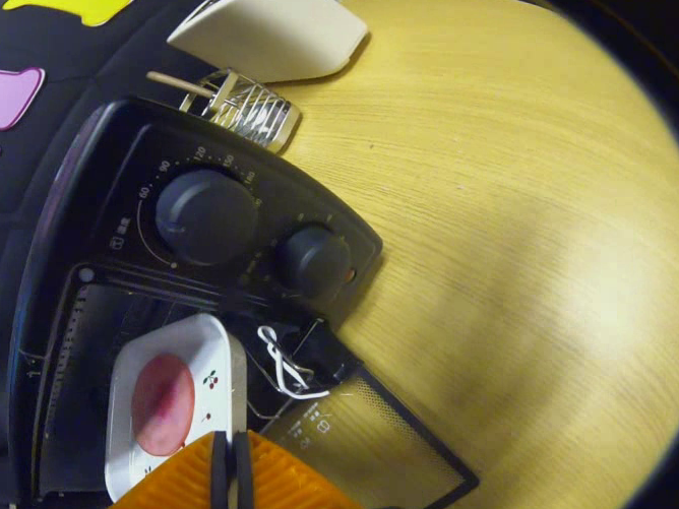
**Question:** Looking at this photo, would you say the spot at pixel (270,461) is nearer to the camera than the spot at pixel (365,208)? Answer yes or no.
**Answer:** yes

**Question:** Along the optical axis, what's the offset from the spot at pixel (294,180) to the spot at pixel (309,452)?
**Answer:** Close to 66 mm.

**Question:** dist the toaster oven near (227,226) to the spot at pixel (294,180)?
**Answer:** ~44 mm

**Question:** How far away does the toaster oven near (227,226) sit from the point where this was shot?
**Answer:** About 108 mm.

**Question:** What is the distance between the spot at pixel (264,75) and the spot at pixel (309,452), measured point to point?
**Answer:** Roughly 459 mm.

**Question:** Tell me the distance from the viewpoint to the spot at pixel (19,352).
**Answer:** Estimated at 75 mm.

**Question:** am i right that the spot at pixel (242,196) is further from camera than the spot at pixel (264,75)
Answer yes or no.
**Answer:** no

